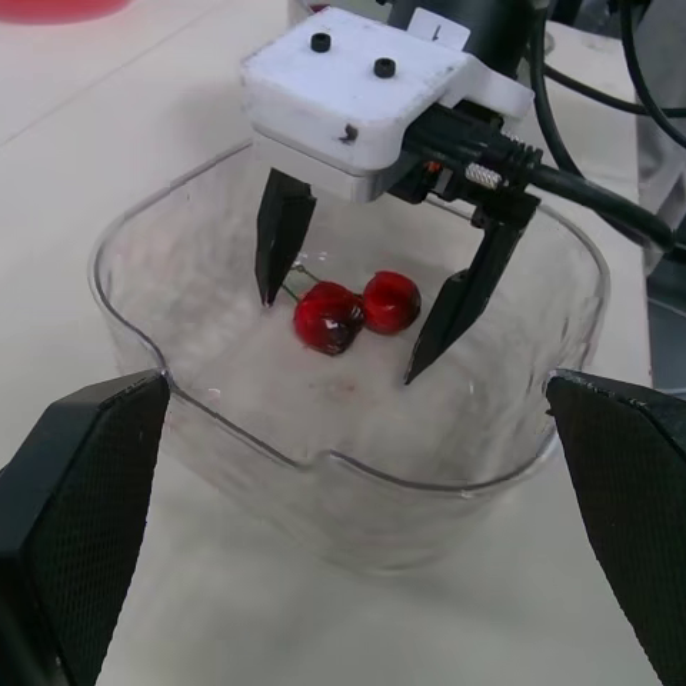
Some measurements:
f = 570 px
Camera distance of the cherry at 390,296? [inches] about 10 in
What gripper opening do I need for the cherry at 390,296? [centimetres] about 3 cm
